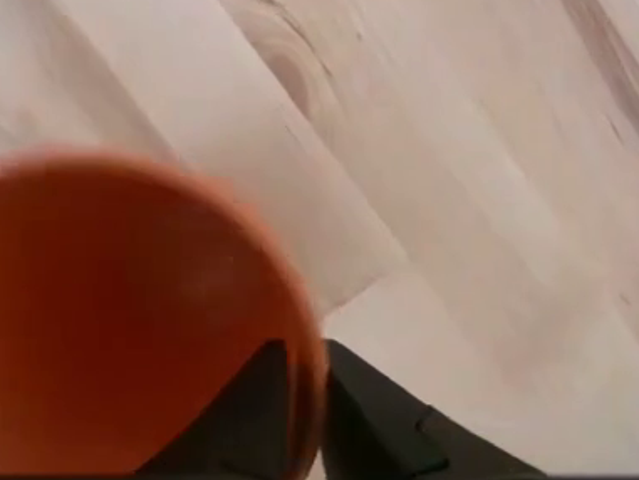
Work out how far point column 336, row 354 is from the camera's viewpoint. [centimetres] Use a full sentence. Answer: Point column 336, row 354 has a depth from the camera of 9.8 centimeters.
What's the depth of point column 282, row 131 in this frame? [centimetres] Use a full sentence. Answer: In this image, the depth of point column 282, row 131 is roughly 18.4 centimeters.
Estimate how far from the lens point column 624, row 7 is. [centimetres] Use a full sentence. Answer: The camera is separated from point column 624, row 7 by 19.0 centimeters.
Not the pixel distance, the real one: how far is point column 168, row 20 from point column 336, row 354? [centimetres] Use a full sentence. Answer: Point column 168, row 20 and point column 336, row 354 sit about 13.1 centimeters from each other.
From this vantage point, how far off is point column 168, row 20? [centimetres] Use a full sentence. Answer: Seen from the camera, point column 168, row 20 lies at a depth of 17.5 centimeters.
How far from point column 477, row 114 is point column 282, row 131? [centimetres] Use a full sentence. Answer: The direct distance between point column 282, row 131 and point column 477, row 114 works out to 6.5 centimeters.
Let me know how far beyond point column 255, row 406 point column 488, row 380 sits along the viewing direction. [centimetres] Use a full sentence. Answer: How much farther point column 488, row 380 is than point column 255, row 406 from the camera: 13.1 centimeters.
